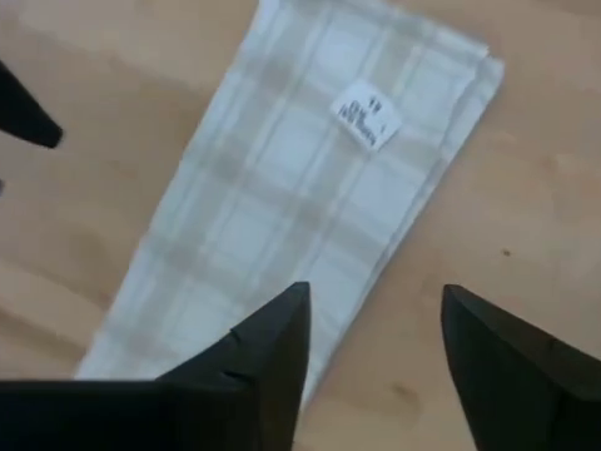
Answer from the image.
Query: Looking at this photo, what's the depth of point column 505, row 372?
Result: The estimated depth of point column 505, row 372 from the camera is 69 mm.
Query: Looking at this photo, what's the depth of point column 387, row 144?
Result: The estimated depth of point column 387, row 144 from the camera is 304 mm.
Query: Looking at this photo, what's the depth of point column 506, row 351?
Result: The estimated depth of point column 506, row 351 from the camera is 68 mm.
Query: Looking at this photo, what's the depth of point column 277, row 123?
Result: The estimated depth of point column 277, row 123 from the camera is 322 mm.
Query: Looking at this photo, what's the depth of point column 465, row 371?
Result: The estimated depth of point column 465, row 371 from the camera is 85 mm.
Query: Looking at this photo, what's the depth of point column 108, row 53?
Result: The estimated depth of point column 108, row 53 from the camera is 354 mm.
